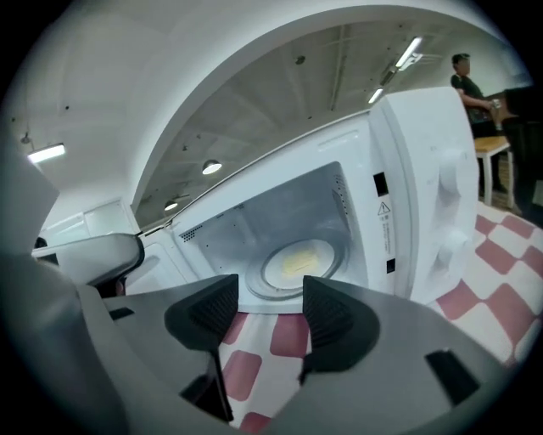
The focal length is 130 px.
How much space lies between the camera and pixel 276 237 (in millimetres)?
455

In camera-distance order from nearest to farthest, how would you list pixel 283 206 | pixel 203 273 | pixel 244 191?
pixel 244 191 < pixel 203 273 < pixel 283 206

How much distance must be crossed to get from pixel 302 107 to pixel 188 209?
202.92 inches

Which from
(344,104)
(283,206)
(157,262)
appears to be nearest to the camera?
(157,262)

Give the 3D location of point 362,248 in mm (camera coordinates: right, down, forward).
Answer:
(106, 40, 130)

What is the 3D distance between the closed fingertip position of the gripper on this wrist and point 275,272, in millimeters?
174

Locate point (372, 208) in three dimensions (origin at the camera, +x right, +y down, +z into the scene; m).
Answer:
(0.100, -0.006, 0.110)

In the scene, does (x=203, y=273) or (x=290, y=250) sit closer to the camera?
(x=203, y=273)

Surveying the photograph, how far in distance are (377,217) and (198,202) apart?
22.3 centimetres

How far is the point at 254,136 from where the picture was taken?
4536 millimetres

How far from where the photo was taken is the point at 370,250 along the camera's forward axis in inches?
4.83

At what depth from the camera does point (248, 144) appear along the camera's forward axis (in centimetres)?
481.6

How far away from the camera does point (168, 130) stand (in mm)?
1082

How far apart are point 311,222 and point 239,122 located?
419.7 cm

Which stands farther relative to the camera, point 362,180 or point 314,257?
point 314,257

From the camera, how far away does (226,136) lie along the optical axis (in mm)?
3713

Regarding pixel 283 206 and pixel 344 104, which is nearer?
pixel 283 206

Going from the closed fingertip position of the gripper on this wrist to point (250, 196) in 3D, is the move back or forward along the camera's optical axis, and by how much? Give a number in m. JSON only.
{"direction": "forward", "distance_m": 0.037}

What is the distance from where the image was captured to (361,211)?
0.115 meters

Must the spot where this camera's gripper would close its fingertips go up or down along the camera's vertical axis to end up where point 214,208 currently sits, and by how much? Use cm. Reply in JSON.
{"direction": "up", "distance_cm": 6.1}

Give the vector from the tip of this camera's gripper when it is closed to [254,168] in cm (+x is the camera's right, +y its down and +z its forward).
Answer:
(-1.2, -10.2, 2.4)

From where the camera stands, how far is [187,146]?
2874 millimetres

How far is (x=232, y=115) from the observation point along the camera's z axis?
9.322ft

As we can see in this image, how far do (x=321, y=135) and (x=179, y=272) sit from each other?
298mm

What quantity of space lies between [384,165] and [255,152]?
19.070 ft

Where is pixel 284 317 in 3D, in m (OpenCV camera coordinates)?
(0.023, 0.197, 0.206)
